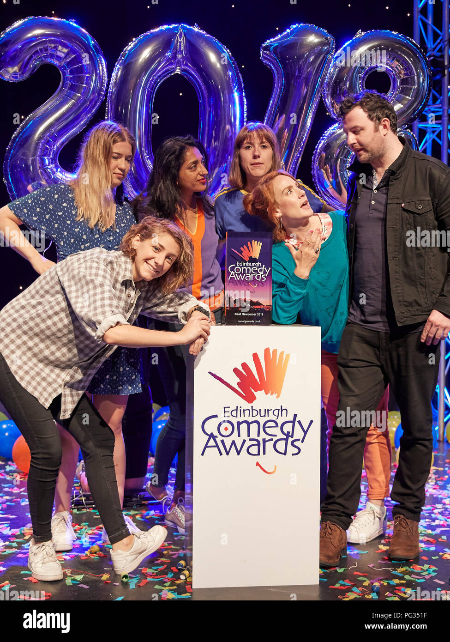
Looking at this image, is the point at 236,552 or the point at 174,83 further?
the point at 174,83

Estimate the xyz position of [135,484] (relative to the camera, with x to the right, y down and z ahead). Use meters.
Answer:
(-0.47, 0.86, 3.35)

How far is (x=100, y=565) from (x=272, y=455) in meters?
0.83

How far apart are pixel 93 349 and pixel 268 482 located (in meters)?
0.80

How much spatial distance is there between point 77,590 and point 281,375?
104 centimetres

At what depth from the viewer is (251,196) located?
2662 mm

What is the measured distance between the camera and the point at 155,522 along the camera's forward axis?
2967 mm

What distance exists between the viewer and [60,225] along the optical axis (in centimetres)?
263

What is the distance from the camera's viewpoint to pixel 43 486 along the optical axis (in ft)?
7.62

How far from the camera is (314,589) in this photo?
2246 millimetres

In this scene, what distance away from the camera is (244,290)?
2.34 m

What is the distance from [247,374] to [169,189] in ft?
3.22

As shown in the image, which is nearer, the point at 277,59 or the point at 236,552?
the point at 236,552

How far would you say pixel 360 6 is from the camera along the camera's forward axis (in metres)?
4.45

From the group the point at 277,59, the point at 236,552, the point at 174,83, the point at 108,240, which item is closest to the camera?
the point at 236,552

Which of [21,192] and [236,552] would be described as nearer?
[236,552]

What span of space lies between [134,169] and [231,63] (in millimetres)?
720

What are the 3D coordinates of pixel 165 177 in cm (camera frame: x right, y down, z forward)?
(-26, -63, 279)

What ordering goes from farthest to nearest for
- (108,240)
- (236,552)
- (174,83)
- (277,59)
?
(174,83) > (277,59) > (108,240) > (236,552)

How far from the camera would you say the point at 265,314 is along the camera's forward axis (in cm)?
234

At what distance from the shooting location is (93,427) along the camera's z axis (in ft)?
7.76

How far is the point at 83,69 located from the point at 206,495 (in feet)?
6.93
